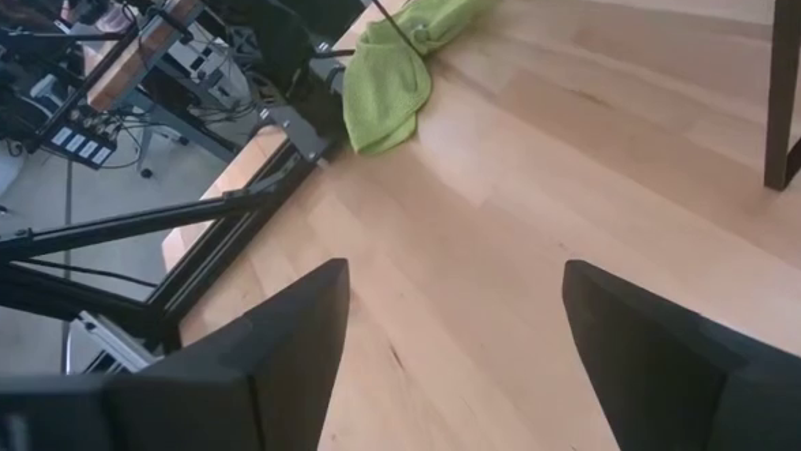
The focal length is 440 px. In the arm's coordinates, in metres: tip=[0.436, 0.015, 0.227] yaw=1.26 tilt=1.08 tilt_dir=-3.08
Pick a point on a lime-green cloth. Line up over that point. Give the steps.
Lime-green cloth: at (388, 82)
Where the gripper would land: (658, 412)
Offset right in the image ≈ -0.184 m
Offset up in the image ≈ 0.367 m
Image right, in the arm's axes = (cos(yaw), sin(yaw)) = (cos(1.26), sin(1.26)) = (0.306, 0.952)
Image up, in the arm's axes = (-sin(yaw), cos(yaw)) = (-0.952, 0.306)
Move = offset right × image right + offset up × image up = -0.184 × (0.306, 0.952) + 0.367 × (-0.952, 0.306) = (-0.406, -0.063) m
Target = tip + move = (0.436, 0.015) + (-0.406, -0.063) = (0.030, -0.048) m
Length of the move = √((-0.406)² + (-0.063)²) = 0.411 m
Lined up before moving (within 0.02 m)? 0.411 ≥ 0.02, so no
